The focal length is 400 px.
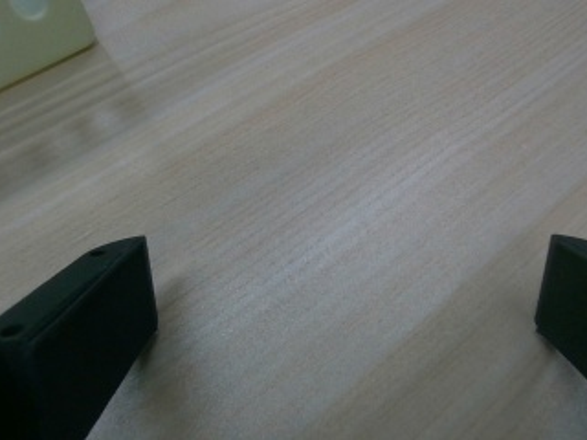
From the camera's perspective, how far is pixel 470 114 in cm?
13.0

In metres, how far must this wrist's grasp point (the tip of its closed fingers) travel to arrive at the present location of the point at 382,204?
0.016

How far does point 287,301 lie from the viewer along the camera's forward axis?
0.103 meters

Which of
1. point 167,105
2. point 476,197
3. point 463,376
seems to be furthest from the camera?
point 167,105

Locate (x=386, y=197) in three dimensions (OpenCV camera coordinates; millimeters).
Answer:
(27, -7, 116)

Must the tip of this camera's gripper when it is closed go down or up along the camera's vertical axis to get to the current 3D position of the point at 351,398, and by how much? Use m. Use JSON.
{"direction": "down", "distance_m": 0.034}

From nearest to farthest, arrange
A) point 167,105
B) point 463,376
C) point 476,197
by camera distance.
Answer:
1. point 463,376
2. point 476,197
3. point 167,105

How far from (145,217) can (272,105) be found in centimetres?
5.5

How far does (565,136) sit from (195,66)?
0.128 m

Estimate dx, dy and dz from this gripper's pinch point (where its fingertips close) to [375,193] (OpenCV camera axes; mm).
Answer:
(9, -15, 4)

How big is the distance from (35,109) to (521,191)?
159 millimetres

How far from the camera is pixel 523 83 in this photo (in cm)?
13.6

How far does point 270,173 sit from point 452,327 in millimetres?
67

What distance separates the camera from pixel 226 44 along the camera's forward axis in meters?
0.149

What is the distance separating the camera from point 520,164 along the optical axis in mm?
120

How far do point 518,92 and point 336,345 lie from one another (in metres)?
0.107

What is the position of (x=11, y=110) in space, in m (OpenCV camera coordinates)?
(-0.094, -0.036, 0.137)

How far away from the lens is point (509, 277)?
0.103 metres

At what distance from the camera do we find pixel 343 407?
0.091m

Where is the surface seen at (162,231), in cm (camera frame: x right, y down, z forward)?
(-3.7, 0.3, 11.4)

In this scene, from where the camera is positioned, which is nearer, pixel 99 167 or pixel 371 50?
pixel 99 167

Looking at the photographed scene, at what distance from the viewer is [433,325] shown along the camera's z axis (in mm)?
98

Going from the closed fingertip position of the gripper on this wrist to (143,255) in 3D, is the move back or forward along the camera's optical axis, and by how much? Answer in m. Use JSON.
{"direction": "back", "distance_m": 0.031}

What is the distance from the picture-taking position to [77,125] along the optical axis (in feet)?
0.437

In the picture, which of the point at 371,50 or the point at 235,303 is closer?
the point at 235,303

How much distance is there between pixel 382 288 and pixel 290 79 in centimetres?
8.0

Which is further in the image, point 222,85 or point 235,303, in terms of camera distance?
point 222,85
